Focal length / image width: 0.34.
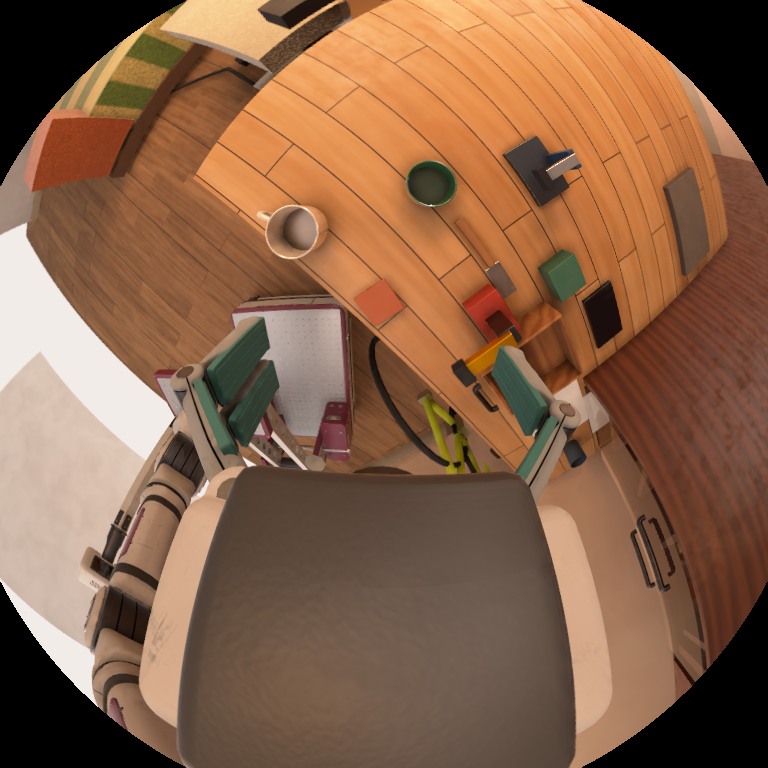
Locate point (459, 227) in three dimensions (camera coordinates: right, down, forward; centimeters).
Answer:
(13.2, -27.4, 38.6)

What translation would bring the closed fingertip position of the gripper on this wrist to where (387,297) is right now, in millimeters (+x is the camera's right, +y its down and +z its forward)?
(7, -149, 342)

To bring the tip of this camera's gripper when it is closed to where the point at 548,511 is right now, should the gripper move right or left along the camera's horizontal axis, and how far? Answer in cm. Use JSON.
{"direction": "right", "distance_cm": 3.2}

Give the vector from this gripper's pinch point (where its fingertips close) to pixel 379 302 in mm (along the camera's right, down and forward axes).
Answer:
(-8, -141, 348)

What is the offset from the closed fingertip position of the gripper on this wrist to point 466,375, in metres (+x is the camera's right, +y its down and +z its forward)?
(0.141, 0.000, 0.297)

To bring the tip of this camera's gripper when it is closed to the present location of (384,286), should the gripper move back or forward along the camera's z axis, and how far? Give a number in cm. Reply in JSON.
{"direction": "forward", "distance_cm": 32.9}

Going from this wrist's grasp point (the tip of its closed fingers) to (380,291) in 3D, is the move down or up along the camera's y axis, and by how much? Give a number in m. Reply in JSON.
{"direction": "up", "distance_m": 0.158}

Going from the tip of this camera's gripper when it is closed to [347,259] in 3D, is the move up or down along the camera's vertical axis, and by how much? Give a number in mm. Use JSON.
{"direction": "up", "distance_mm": 213}

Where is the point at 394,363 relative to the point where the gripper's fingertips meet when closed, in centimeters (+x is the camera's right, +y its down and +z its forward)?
(5.8, -9.8, 129.3)

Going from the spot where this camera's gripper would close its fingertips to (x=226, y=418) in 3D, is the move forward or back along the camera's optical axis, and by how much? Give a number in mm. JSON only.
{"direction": "back", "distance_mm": 32}

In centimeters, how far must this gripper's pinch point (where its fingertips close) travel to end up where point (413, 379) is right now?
136.7

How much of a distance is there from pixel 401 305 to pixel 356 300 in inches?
3.41

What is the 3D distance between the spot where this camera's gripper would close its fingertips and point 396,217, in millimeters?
376

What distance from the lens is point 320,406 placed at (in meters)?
1.304

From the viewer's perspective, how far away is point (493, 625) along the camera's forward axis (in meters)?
0.012

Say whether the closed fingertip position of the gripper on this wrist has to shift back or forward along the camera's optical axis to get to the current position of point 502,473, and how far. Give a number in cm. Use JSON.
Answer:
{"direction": "back", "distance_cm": 10.8}

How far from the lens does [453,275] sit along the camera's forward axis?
45.0 centimetres

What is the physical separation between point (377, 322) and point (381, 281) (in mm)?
85

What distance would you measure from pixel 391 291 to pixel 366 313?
0.066 meters

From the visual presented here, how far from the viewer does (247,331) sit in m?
0.104
